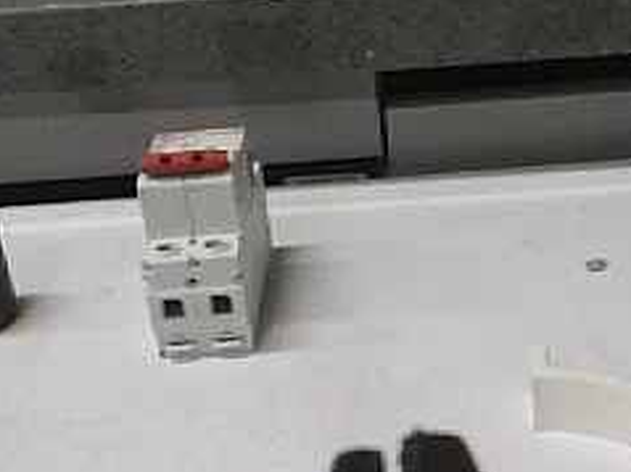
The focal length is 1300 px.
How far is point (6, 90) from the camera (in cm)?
56.9
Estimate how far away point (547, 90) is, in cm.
58.5
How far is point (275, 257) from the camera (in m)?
0.543
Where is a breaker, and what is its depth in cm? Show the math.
Location: (199, 180)
Endpoints: (198, 130), (213, 354)
Apparent size = sqrt((213 - 198)^2 + (354 - 130)^2) = 225 px
Actual size: about 8.3 cm
Distance = focal length * actual size / apparent size = 1300 * 8.3 / 225 = 48.0 cm
